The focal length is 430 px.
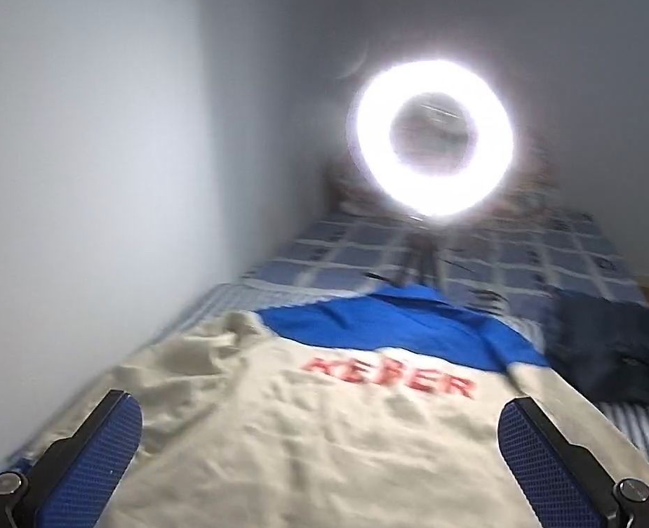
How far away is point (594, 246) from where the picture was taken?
139.0cm

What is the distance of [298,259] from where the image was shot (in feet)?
4.150

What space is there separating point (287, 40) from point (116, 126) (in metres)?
0.722

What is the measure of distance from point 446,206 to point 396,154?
0.149 m

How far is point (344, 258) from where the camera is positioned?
1258mm

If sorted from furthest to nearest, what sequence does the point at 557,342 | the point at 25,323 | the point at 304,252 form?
the point at 304,252, the point at 557,342, the point at 25,323

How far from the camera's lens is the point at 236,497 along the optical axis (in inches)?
18.86

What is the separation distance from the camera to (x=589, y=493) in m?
0.067

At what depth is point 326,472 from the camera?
52.1 cm

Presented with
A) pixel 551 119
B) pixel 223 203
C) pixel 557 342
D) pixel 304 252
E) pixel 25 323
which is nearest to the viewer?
pixel 25 323

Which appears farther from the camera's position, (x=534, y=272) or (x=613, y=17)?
(x=613, y=17)

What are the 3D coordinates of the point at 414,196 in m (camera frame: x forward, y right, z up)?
(0.880, 0.187, 0.139)

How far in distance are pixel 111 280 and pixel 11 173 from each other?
29.2 centimetres

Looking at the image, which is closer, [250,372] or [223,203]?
[250,372]

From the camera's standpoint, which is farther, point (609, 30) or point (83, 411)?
point (609, 30)

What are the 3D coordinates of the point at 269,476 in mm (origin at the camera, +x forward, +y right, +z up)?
(515, -70, -277)

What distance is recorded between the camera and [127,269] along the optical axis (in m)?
0.766

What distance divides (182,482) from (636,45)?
2305 mm

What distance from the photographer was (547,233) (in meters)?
1.483

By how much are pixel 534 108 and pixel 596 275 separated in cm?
96.0

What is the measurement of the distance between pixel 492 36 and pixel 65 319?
6.417 ft

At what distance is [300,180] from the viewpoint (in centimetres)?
143.9

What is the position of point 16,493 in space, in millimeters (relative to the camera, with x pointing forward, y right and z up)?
(61, -60, -46)
